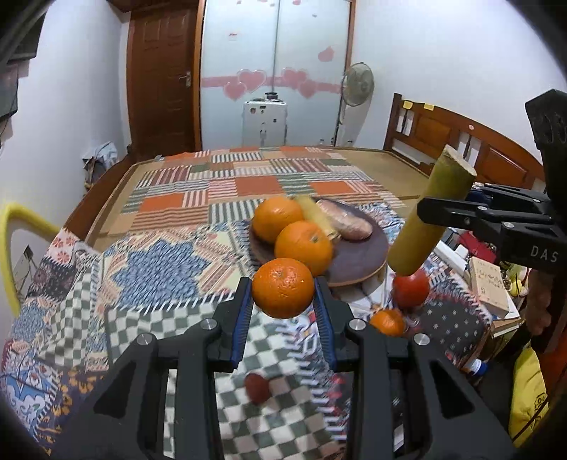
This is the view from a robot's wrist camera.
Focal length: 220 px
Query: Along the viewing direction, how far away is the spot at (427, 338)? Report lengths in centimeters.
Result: Approx. 6.2 centimeters
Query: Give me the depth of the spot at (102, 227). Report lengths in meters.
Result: Approx. 0.578 meters
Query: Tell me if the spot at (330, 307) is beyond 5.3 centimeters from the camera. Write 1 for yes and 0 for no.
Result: 1
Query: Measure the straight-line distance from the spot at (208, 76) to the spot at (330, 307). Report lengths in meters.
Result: Approx. 2.154 meters
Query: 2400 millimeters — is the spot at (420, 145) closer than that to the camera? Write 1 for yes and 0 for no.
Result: 1
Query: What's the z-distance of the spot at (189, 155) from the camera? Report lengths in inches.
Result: Approx. 45.1 inches
